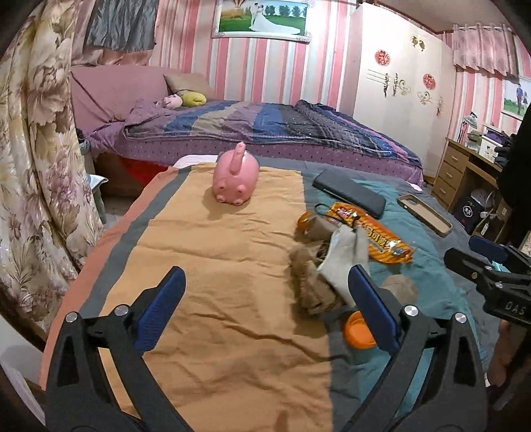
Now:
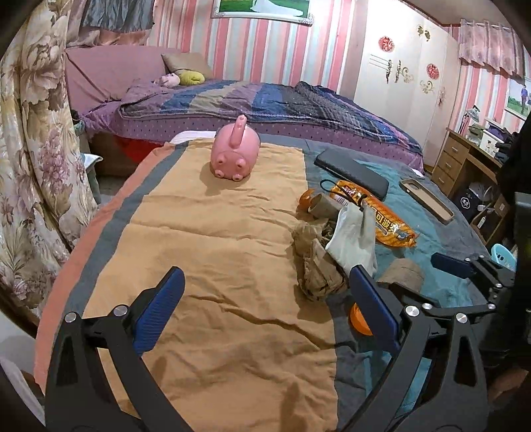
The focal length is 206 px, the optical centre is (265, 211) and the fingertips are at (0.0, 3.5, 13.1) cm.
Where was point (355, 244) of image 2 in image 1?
[347, 265]
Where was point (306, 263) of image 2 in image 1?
[302, 283]
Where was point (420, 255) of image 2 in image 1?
[417, 270]
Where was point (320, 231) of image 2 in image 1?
[315, 253]
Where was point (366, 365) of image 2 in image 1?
[360, 377]
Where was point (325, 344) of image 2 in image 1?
[320, 357]
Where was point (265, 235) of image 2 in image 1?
[263, 257]
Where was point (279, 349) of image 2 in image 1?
[276, 361]
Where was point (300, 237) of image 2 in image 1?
[296, 258]
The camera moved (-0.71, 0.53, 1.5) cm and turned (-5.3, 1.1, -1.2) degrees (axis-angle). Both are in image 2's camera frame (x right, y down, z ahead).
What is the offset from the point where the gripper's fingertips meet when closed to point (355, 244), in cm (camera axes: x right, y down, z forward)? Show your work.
Match in image 1: (347, 265)
Lens distortion: small
Without the rotation = (347, 265) rotated by (5.3, -1.1, 1.2) degrees = (340, 246)
Shift in x = 340 - 355 = -15 px
Pixels from centre = 340 - 265 = 75 px
Depth = (focal length × move right - pixels from centre × move ahead) / shift = (206 × (-0.71) - 75 × 1.5) / (-15) = (-146.26 - 112.5) / (-15) = -258.76 / (-15) = 17.3 cm
Right of the camera ≈ 8.1 cm
Down from the camera ≈ 3.0 cm
From the fingertips = (right, down, depth) - fingertips = (8.1, 3.0, 17.3) - (0.0, 3.5, 13.1) = (8.1, -0.5, 4.2) cm
Between the fingers? no
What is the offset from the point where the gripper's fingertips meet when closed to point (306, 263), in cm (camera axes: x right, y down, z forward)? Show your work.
Match in image 1: (302, 283)
Lens distortion: small
Without the rotation = (302, 283) rotated by (5.3, -1.1, 1.2) degrees = (296, 263)
Shift in x = 296 - 306 = -10 px
Pixels from centre = 296 - 265 = 31 px
Depth = (focal length × move right - pixels from centre × move ahead) / shift = (206 × (-0.71) - 31 × 1.5) / (-10) = (-146.26 - 46.5) / (-10) = -192.76 / (-10) = 19.3 cm
Right of the camera ≈ 4.0 cm
Down from the camera ≈ 5.0 cm
From the fingertips = (right, down, depth) - fingertips = (4.0, 5.0, 19.3) - (0.0, 3.5, 13.1) = (4.0, 1.5, 6.2) cm
Between the fingers? no
